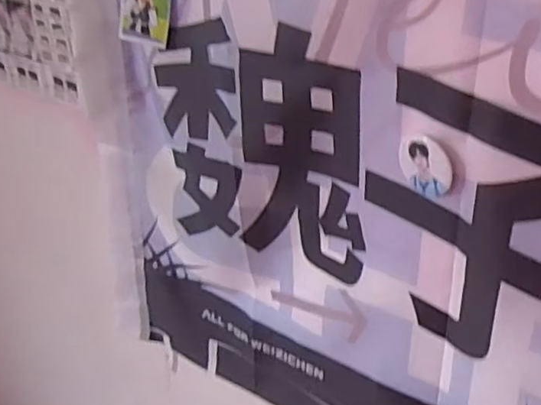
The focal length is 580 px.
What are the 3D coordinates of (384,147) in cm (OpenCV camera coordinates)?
(10.3, -5.0, 51.6)

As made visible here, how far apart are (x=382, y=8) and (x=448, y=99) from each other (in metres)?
0.092

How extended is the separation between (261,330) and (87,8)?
0.436 metres

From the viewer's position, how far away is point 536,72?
1.289ft

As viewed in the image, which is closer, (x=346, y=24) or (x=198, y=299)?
(x=346, y=24)

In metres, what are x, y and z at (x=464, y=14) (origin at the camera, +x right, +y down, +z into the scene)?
(0.145, -0.142, 0.415)

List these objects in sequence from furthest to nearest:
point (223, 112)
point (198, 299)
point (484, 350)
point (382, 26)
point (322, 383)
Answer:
point (198, 299) → point (322, 383) → point (223, 112) → point (484, 350) → point (382, 26)

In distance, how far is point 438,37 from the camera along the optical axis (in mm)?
436

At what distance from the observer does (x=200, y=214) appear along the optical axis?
0.721 metres

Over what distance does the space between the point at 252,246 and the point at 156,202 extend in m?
0.164

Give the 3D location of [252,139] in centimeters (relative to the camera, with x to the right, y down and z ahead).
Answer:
(-1.7, -6.5, 59.9)

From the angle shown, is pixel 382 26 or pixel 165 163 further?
pixel 165 163

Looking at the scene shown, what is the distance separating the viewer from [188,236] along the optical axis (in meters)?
0.755

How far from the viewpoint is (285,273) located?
2.258 ft

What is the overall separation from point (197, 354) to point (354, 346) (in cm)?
29.5

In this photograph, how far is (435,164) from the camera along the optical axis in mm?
473

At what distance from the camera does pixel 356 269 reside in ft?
1.988

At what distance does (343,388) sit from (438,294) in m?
0.221

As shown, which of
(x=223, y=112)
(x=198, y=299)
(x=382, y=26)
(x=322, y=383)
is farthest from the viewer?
(x=198, y=299)

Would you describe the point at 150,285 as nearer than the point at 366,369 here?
No

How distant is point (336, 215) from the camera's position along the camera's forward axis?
1.955 feet

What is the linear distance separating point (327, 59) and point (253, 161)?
0.151 metres

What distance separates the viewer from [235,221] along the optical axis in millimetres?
668
